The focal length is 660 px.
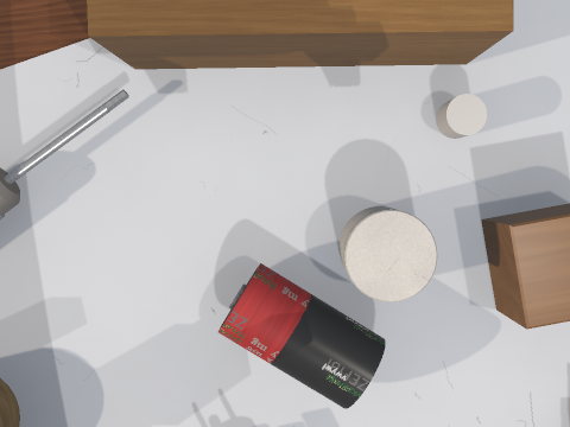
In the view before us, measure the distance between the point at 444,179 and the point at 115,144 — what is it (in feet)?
0.468

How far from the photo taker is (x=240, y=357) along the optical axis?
0.291 meters

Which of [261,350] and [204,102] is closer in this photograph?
[261,350]

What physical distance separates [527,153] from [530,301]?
72mm

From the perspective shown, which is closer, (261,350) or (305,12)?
(305,12)

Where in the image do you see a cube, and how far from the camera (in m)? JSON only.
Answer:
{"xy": [556, 263], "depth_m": 0.246}

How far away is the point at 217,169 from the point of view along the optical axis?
28.7cm

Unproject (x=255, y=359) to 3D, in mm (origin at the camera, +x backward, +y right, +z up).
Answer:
(-291, -13, -64)

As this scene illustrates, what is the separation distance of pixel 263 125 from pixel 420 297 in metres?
0.102

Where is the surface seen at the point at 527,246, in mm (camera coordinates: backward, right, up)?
(-246, 92, -12)

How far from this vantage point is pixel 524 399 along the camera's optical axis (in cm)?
28.9

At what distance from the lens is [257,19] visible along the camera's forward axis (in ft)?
0.724

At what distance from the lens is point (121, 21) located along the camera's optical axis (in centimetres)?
22.1

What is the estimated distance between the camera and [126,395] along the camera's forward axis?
0.960ft

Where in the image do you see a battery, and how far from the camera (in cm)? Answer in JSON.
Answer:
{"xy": [303, 337], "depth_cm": 25.7}

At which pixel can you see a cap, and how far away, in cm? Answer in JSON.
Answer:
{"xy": [461, 116], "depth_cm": 26.4}

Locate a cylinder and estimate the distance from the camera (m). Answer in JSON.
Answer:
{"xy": [388, 253], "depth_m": 0.250}

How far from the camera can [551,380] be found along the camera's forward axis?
0.947ft

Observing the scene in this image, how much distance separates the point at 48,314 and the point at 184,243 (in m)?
0.066

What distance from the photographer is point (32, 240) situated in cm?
29.0
